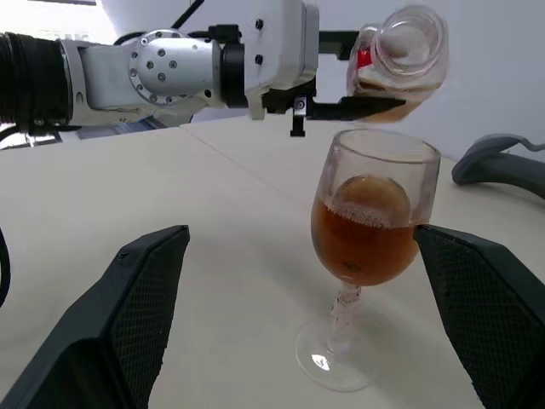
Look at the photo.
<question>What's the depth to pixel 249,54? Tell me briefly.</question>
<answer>Around 218 millimeters.</answer>
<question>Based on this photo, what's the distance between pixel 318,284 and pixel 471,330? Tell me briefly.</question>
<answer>They're about 258 millimeters apart.</answer>
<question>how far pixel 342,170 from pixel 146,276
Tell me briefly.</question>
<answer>That's roughly 132 millimeters.</answer>
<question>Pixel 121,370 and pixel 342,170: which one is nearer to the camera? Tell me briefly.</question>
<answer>Pixel 121,370, I think.</answer>
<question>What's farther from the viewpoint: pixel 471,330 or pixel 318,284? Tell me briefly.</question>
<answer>Pixel 318,284, I'd say.</answer>
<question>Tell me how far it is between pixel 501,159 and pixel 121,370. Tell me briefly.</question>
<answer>roughly 590 millimeters</answer>
